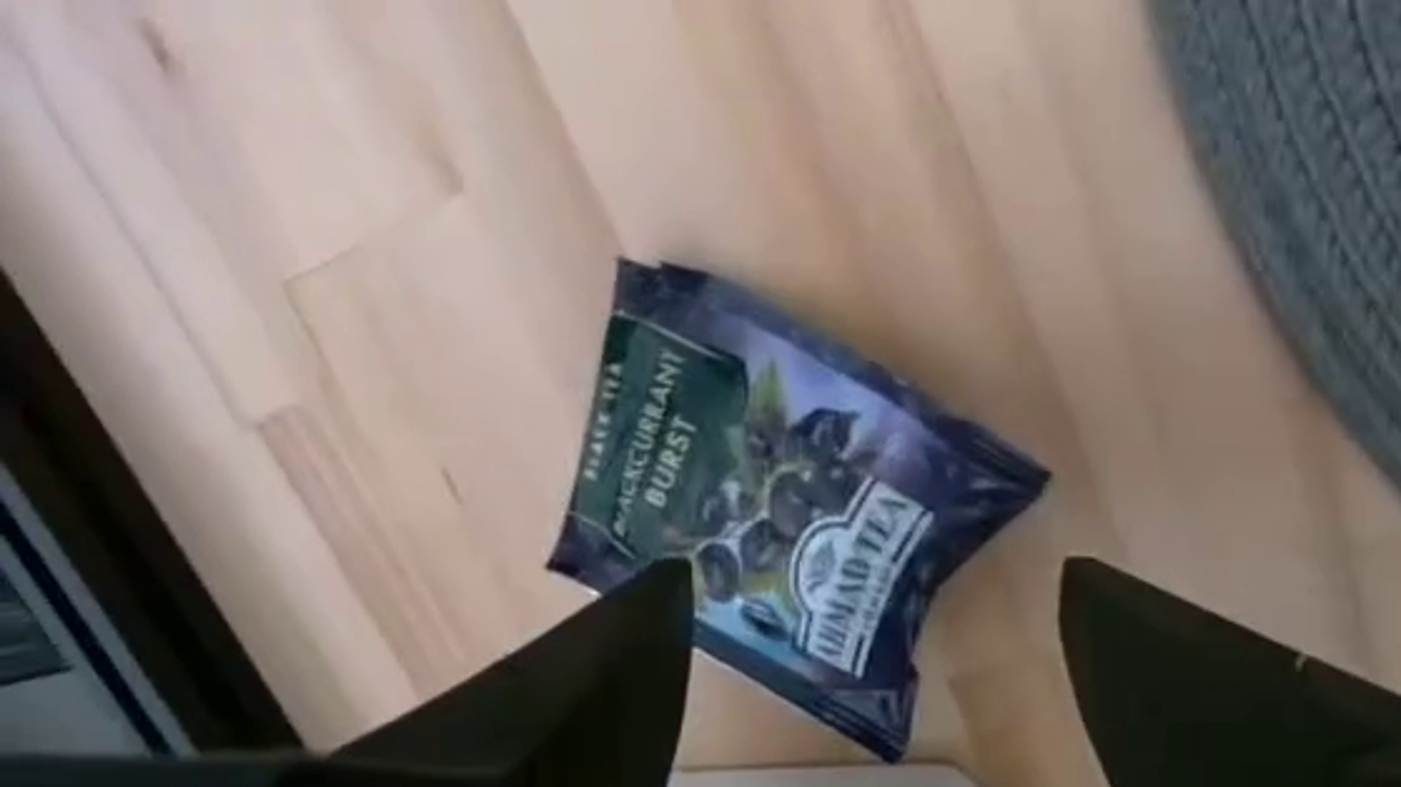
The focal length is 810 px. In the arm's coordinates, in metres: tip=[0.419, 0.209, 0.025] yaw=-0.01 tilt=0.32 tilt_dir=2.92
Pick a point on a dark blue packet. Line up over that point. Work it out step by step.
Dark blue packet: at (783, 532)
Where the gripper would land: (903, 561)
Error right in the image: about -0.019 m
Error up in the image: about 0.002 m
Image right, in the arm's axes = (cos(yaw), sin(yaw)) = (cos(-0.01), sin(-0.01)) = (1.000, -0.010)
Image up, in the arm's axes = (-sin(yaw), cos(yaw)) = (0.010, 1.000)
Move = error right * image right + error up * image up = -0.019 * (1.000, -0.010) + 0.002 * (0.010, 1.000) = (-0.019, 0.002) m
Target = tip + move = (0.419, 0.209) + (-0.019, 0.002) = (0.400, 0.211) m
Length of the move = sqrt((-0.019)^2 + 0.002^2) = 0.019 m
Lined up before moving (within 0.02 m)? 0.019 < 0.02, so yes
